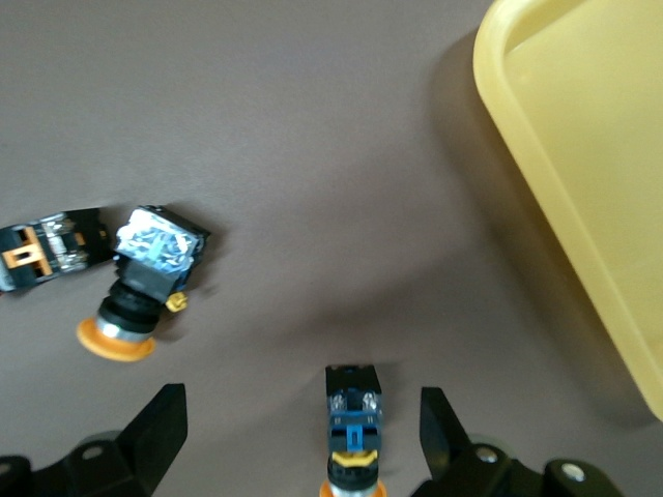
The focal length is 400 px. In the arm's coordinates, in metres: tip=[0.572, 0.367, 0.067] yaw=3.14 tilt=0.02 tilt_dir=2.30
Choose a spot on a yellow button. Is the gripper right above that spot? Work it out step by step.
Yellow button: pixel (352, 440)
Spot straight below the gripper: (313, 336)
Gap right in the picture ≈ 0.021 m
Gap up in the picture ≈ -0.047 m
Picture right, in the arm's axes = (cos(yaw), sin(yaw)) = (cos(3.14), sin(3.14)) = (-1.000, 0.002)
Picture up, in the arm's axes = (-sin(yaw), cos(yaw)) = (-0.002, -1.000)
Move = gap right * picture right + gap up * picture up = 0.021 * (-1.000, 0.002) + (-0.047) * (-0.002, -1.000) = (-0.021, 0.047) m
New position = tip + move = (0.572, 0.367) + (-0.021, 0.047) = (0.551, 0.414) m
Length of the move = sqrt((-0.021)^2 + 0.047^2) = 0.051 m
Lined up (within 0.02 m)? 0.051 >= 0.02, so no
